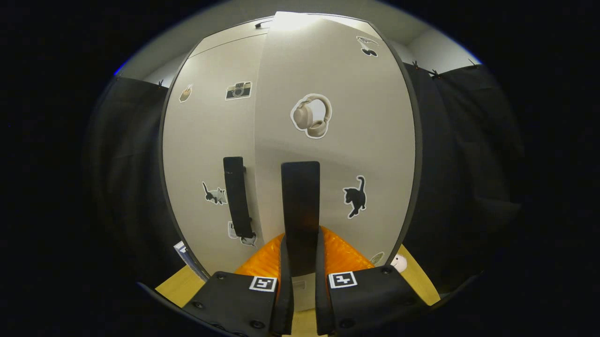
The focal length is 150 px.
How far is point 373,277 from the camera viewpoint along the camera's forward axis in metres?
0.053
